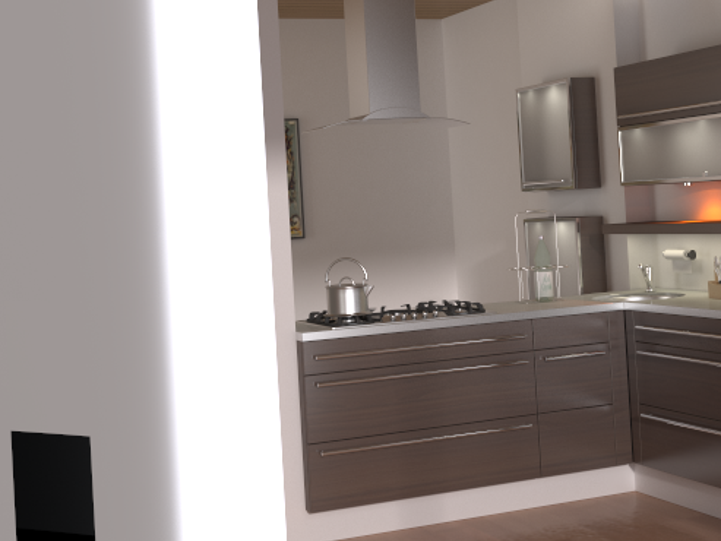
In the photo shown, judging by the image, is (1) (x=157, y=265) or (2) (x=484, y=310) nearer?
(1) (x=157, y=265)

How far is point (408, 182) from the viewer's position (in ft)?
29.3

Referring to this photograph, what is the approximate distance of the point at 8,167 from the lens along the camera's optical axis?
1.78 metres

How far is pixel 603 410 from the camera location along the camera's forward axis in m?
6.03

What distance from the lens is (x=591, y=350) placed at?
6007mm

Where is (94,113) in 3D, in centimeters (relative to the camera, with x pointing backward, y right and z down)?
(-182, -37, -22)

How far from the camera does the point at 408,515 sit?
5781 mm

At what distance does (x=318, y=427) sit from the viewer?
5.53m

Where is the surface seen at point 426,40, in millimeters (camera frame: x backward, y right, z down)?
(-8948, 458, -1605)

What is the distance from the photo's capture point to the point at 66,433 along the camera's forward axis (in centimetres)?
182

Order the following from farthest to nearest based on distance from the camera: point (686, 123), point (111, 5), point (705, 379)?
1. point (686, 123)
2. point (705, 379)
3. point (111, 5)

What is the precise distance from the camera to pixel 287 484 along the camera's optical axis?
18.3ft

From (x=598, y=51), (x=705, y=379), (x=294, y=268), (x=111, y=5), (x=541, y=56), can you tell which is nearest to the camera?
(x=111, y=5)

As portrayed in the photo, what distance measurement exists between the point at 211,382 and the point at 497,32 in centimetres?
664

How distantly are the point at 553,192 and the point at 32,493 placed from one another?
19.3ft

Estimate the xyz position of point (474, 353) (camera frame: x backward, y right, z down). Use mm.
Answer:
(-5790, 508, 365)

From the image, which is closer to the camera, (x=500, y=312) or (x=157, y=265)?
(x=157, y=265)

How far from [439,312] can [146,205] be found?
13.2 ft

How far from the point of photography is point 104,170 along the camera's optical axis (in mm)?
1827

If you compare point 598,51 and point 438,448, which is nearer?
point 438,448

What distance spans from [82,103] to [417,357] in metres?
3.98

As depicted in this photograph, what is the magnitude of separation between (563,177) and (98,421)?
5398 millimetres

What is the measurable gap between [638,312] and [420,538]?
144 cm
